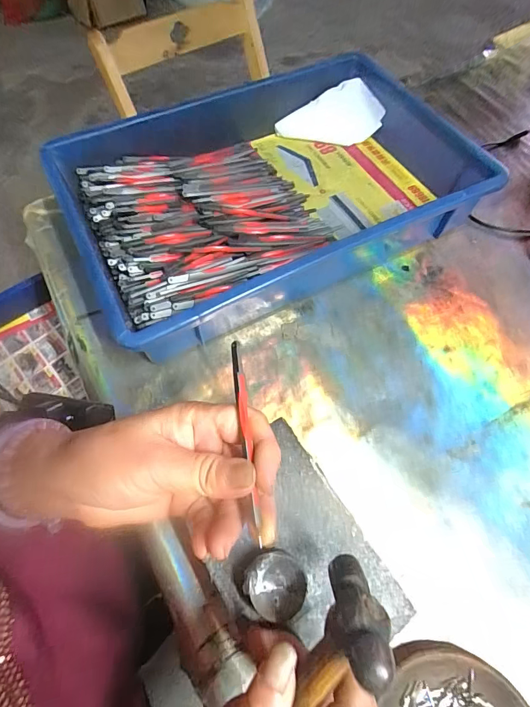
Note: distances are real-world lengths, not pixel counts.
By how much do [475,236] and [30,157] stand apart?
59.14 inches

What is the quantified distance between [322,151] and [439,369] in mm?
338

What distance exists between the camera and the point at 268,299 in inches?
15.63

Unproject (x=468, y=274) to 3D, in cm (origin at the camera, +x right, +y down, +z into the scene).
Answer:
(23.2, -9.0, 42.4)

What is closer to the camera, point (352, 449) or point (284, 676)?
point (284, 676)

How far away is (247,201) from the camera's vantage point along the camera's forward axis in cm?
40.9

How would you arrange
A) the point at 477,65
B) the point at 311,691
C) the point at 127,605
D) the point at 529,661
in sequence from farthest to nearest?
the point at 477,65, the point at 127,605, the point at 529,661, the point at 311,691

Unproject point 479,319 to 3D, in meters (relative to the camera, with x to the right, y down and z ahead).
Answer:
(0.227, -0.036, 0.394)

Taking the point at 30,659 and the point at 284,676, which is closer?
the point at 284,676

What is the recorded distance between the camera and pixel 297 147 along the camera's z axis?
0.513 meters

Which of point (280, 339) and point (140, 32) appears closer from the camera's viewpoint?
point (280, 339)

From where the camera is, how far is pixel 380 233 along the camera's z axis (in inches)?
13.91

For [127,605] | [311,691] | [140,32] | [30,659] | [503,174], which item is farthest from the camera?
[140,32]

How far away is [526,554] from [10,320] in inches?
32.80

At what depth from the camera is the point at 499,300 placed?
1.340 feet

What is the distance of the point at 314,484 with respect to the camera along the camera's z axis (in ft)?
0.859

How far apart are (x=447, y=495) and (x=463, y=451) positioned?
0.139ft

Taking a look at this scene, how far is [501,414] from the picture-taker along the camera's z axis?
1.134 feet

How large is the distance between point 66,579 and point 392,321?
1.199 ft

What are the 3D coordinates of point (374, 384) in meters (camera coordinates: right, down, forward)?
(0.106, 0.030, 0.360)

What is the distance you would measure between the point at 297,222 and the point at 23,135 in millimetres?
1489

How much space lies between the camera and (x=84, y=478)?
19.3cm

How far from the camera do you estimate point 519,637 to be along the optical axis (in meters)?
0.271
